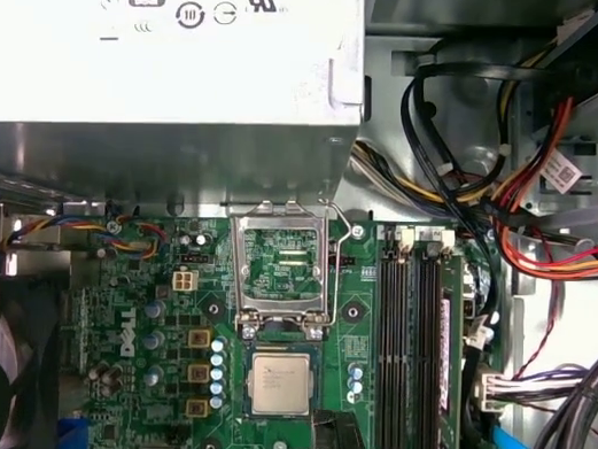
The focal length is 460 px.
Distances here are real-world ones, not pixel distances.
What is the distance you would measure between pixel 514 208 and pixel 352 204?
0.09 meters

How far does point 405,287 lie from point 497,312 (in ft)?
0.16

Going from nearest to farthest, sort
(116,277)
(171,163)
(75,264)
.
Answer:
(171,163), (75,264), (116,277)

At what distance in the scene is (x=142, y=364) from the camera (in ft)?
0.80

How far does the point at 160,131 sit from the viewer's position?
0.12 m

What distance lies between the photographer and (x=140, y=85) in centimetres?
10.9

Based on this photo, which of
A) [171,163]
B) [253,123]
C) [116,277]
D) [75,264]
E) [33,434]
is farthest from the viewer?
[116,277]

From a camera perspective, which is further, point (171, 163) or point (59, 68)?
point (171, 163)

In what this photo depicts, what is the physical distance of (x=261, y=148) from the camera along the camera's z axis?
0.432ft

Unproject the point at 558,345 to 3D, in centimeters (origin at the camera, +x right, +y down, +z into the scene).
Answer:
(14.7, 6.8, 24.9)

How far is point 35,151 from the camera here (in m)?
0.14

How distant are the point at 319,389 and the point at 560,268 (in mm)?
134

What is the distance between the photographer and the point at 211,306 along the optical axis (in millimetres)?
245

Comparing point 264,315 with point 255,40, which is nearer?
point 255,40

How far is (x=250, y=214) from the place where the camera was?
23.8 cm

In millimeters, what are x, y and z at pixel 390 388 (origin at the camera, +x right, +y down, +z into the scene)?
(49, 87, 234)

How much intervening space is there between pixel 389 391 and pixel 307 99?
17.9 centimetres

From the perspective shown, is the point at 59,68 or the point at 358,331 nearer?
the point at 59,68

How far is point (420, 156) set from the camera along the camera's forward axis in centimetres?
23.2

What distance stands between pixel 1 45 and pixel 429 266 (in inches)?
7.89

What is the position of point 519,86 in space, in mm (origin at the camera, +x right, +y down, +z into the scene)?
(124, -78, 256)

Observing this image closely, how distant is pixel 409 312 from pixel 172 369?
13.2cm

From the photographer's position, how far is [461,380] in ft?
0.70
